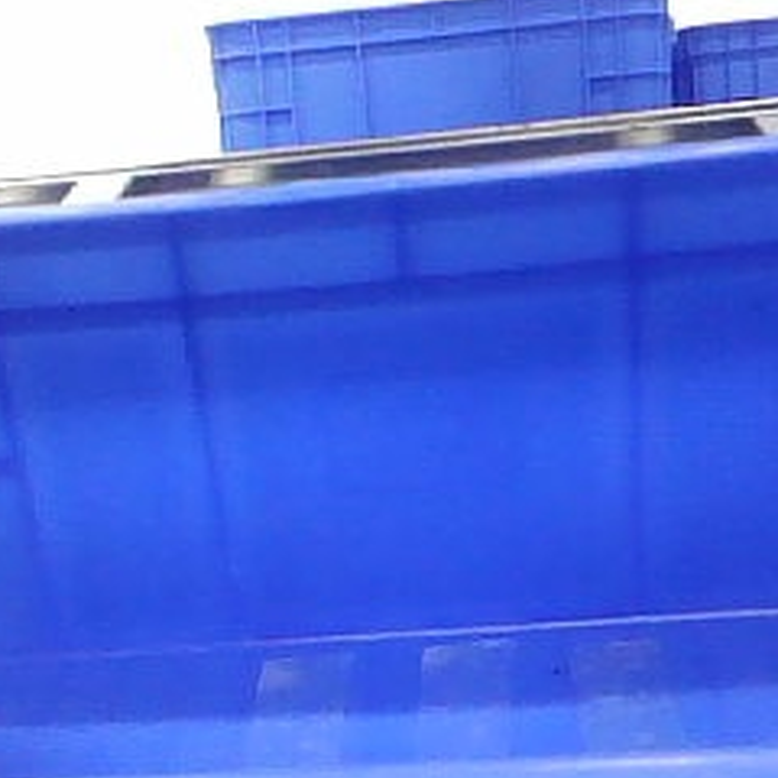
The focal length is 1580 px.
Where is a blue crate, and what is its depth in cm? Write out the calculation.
Position in the image: (559, 53)
Endpoints: (218, 88), (669, 41)
Apparent size = sqrt((669 - 218)^2 + (88 - 41)^2) = 453 px
Physical size ≈ 39.4 cm
Depth = focal length * physical size / apparent size = 1580 * 39.4 / 453 = 137.4 cm
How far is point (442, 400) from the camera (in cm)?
49.9
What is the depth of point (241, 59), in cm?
141.0
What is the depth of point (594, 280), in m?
0.48
